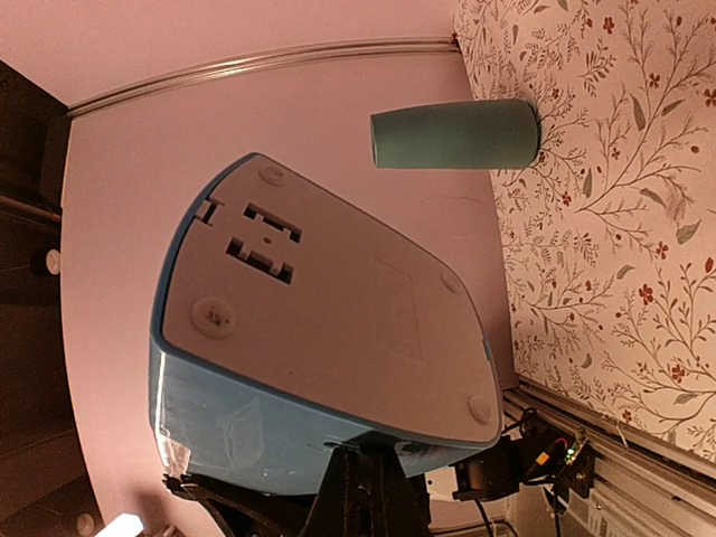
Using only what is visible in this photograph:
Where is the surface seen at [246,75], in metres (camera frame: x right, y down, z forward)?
(-0.248, -0.419, 0.743)

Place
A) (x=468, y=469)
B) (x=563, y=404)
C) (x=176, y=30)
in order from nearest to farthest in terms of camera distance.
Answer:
1. (x=468, y=469)
2. (x=563, y=404)
3. (x=176, y=30)

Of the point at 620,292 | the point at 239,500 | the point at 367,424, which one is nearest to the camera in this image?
the point at 367,424

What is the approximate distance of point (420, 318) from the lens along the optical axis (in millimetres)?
116

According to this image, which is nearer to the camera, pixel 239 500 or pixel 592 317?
pixel 239 500

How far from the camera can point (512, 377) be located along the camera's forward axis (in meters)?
0.673

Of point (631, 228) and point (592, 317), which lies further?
point (592, 317)

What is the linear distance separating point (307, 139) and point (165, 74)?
1.271 feet

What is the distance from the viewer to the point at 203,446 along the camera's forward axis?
0.109m

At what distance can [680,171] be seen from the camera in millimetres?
214

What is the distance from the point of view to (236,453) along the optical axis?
108mm

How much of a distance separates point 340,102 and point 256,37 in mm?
228

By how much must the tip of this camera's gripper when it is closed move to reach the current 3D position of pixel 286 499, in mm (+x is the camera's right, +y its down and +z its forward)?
(-38, 65, 72)

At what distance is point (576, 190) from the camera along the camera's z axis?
37.6cm

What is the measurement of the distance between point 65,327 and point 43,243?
1793 mm

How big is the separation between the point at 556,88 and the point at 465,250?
374 mm

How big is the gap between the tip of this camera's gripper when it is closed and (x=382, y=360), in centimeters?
2.9

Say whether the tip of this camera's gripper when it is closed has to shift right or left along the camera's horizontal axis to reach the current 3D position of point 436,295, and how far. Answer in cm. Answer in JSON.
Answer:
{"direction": "right", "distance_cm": 2.6}

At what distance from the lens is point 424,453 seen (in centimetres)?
9.5

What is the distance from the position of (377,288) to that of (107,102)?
0.954 metres

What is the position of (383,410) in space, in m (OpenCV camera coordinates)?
(0.005, 0.034, 0.085)

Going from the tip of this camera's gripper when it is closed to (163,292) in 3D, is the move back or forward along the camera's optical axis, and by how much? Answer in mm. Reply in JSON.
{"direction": "back", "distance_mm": 21}

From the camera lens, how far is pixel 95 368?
26.32 inches

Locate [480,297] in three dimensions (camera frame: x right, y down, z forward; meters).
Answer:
(0.227, 0.058, 0.690)

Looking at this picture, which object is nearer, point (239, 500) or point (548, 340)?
point (239, 500)

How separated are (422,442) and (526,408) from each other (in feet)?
1.839

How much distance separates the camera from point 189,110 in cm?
73.3
